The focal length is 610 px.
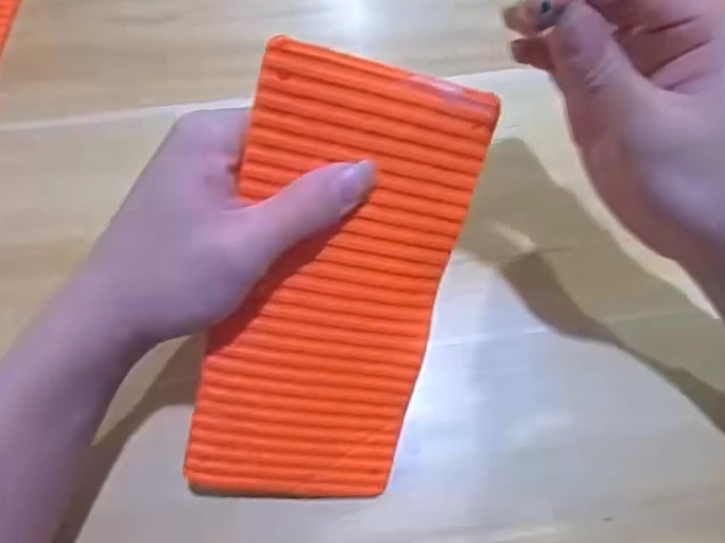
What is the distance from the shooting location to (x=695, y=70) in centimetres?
22.9

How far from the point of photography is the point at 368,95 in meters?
0.244

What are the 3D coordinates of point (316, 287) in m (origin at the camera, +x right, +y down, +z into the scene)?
(-0.020, 0.007, 0.264)

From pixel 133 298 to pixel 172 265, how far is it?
0.85 inches

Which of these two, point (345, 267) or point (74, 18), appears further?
point (74, 18)

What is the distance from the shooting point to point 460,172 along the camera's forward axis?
26.0cm

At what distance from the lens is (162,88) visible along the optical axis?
46.6 centimetres

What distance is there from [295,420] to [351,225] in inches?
3.69

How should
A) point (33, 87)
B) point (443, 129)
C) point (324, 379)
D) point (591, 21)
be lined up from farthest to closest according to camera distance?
point (33, 87), point (324, 379), point (443, 129), point (591, 21)

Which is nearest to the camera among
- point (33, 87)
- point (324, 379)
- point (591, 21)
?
point (591, 21)

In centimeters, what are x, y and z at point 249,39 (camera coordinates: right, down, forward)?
(-9.2, -18.9, 49.7)

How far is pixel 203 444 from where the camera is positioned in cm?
27.1

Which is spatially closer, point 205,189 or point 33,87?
point 205,189

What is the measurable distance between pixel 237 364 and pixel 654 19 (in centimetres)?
21.3

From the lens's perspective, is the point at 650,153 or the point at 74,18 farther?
the point at 74,18

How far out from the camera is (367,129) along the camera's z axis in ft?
0.811

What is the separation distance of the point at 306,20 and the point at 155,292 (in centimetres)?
36.1

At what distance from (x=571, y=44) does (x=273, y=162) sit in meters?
0.121

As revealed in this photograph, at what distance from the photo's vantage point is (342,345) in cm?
27.7

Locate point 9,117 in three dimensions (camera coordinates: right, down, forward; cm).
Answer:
(-22.8, -10.0, 39.1)

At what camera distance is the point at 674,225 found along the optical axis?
9.74 inches

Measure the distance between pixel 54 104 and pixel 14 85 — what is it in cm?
2.7

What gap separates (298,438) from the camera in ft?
0.921
